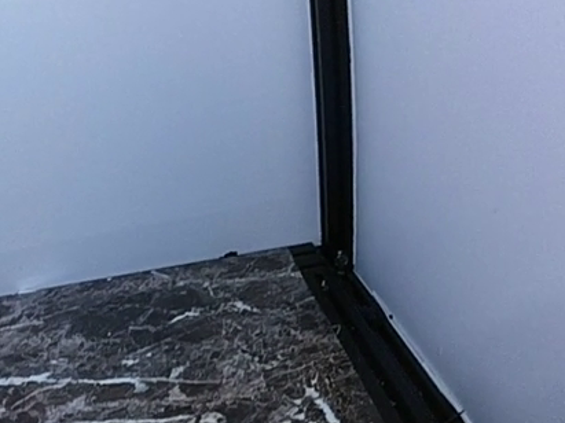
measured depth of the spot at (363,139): 459 mm.
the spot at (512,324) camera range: 256 mm.
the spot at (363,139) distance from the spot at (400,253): 122 mm.
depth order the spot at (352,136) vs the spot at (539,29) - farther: The spot at (352,136).
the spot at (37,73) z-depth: 406 mm.
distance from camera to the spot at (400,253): 409 mm.
